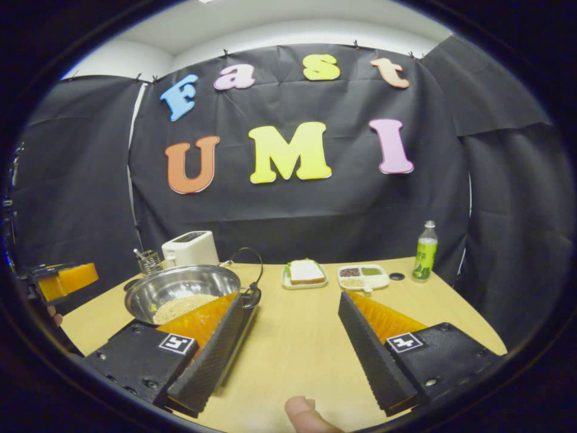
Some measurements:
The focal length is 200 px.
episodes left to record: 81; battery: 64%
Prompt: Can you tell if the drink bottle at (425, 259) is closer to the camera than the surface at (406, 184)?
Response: Yes.

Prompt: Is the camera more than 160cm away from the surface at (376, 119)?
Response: No.

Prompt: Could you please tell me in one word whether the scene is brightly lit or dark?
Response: Bright

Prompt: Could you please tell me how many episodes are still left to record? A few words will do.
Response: 81 episodes

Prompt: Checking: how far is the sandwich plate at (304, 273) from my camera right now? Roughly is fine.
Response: 59cm.

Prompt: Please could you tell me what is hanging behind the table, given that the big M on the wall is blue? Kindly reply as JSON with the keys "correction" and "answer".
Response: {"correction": "The big M is yellow, not blue.", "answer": "black cloth"}

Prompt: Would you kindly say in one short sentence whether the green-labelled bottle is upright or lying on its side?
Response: The bottle is standing upright.

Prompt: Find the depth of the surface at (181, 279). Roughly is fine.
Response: 44cm.

